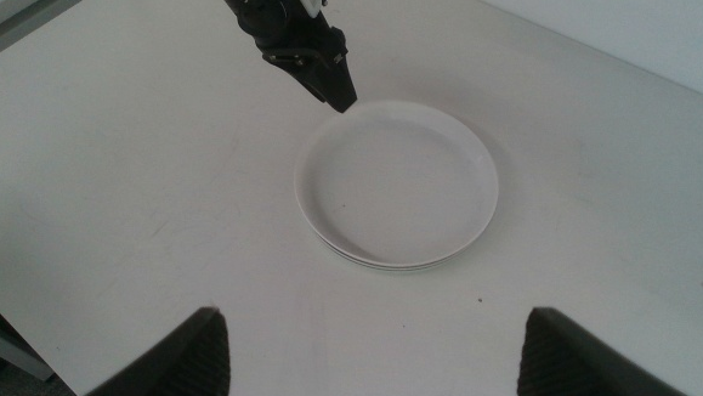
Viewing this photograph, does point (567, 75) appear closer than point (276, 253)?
No

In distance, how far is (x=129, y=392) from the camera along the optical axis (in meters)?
0.080

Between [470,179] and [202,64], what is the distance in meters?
0.334

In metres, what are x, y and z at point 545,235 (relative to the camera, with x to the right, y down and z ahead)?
(0.174, 0.033, 0.496)

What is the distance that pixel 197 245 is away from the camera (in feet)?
1.665

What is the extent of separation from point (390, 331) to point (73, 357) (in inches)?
10.31

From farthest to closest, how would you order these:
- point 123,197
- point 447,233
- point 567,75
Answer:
point 567,75
point 123,197
point 447,233

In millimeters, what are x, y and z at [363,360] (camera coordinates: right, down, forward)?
(10, 130, 440)

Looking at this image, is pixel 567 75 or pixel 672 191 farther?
pixel 567 75

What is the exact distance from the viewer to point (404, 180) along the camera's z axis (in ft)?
1.725

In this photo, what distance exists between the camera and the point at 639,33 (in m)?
0.582

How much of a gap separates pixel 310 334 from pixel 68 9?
55.6 cm

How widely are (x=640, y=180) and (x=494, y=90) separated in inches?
6.64

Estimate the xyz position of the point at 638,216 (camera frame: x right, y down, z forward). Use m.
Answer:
(0.259, 0.017, 0.501)

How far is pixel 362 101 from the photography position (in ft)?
1.951

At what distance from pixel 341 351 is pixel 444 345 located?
8.3 cm

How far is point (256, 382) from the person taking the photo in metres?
0.434

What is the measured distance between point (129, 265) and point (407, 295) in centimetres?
25.3

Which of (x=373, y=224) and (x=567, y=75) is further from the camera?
(x=567, y=75)

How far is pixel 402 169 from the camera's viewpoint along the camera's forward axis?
532mm

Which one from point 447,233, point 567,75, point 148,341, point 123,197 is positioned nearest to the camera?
point 148,341

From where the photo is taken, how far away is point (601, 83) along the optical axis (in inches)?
23.23

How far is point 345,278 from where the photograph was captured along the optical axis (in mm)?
481
